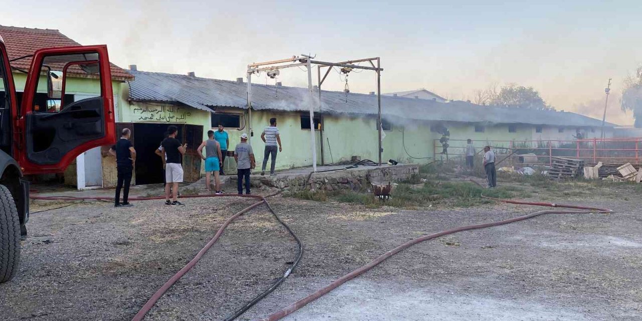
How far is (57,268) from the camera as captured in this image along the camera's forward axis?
16.7ft

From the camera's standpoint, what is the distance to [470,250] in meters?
6.12

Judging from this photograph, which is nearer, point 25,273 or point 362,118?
point 25,273

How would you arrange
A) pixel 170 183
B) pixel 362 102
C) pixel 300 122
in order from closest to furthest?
pixel 170 183 → pixel 300 122 → pixel 362 102

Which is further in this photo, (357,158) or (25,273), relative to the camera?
(357,158)

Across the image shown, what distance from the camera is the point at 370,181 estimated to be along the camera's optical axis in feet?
47.6

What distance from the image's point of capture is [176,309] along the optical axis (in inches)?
154

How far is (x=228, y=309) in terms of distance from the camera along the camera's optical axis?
3.92 metres

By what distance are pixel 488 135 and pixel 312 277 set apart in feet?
84.0

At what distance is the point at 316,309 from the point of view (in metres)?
3.93

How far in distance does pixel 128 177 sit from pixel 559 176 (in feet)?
46.8

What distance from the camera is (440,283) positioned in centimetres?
470

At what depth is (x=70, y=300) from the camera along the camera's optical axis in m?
4.10

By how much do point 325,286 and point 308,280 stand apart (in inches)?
11.6

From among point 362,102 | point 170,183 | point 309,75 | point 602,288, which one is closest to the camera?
point 602,288

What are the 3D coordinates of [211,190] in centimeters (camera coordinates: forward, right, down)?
(1205, -271, 75)

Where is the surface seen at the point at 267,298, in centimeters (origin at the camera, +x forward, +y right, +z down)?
(418, -46, 118)

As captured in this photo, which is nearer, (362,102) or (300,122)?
(300,122)

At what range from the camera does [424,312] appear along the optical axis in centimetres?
387

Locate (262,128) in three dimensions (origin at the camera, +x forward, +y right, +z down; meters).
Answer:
(16.33, -1.96, -1.07)

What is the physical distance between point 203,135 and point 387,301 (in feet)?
36.6

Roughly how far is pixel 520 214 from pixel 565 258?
363cm

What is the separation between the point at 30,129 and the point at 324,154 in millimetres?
13554
